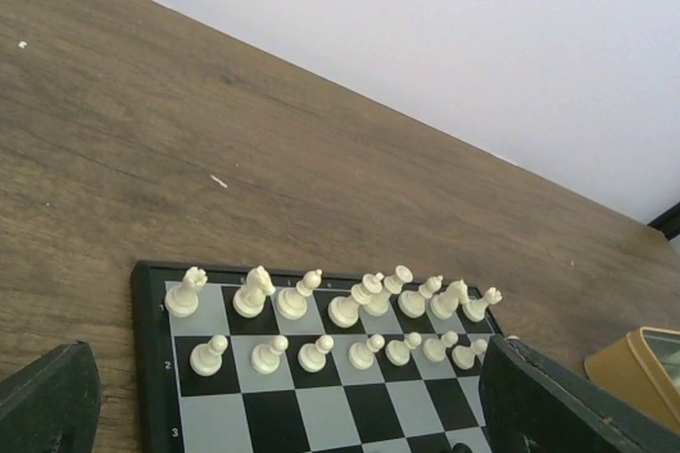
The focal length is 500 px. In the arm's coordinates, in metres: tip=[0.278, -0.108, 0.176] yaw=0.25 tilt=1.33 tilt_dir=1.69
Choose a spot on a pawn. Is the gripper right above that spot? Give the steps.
Pawn: at (207, 357)
Going straight down, the gripper lands: below the picture
Gap right in the picture ≈ 0.027 m
Gap up in the picture ≈ 0.085 m
Picture right, in the arm's axes = (cos(yaw), sin(yaw)) = (cos(0.25), sin(0.25)) = (0.969, 0.247)
Picture up, in the arm's axes = (-sin(yaw), cos(yaw)) = (-0.247, 0.969)
Move = gap right × picture right + gap up × picture up = 0.027 × (0.969, 0.247) + 0.085 × (-0.247, 0.969) = (0.005, 0.089) m
New position = tip + move = (0.278, -0.108) + (0.005, 0.089) = (0.283, -0.019) m
Distance to move = √(0.005² + 0.089²) = 0.089 m
Lined up (within 0.02 m)? 0.089 ≥ 0.02, so no
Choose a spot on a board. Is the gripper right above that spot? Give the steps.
Board: at (291, 429)
Going straight down, the gripper lands: below the picture
Gap right in the picture ≈ 0.078 m
Gap up in the picture ≈ 0.063 m
Picture right, in the arm's axes = (cos(yaw), sin(yaw)) = (cos(0.25), sin(0.25)) = (0.969, 0.247)
Picture up, in the arm's axes = (-sin(yaw), cos(yaw)) = (-0.247, 0.969)
Move = gap right × picture right + gap up × picture up = 0.078 × (0.969, 0.247) + 0.063 × (-0.247, 0.969) = (0.060, 0.080) m
New position = tip + move = (0.278, -0.108) + (0.060, 0.080) = (0.338, -0.028) m
Distance to move = √(0.060² + 0.080²) = 0.100 m
Lined up (within 0.02 m)? 0.100 ≥ 0.02, so no
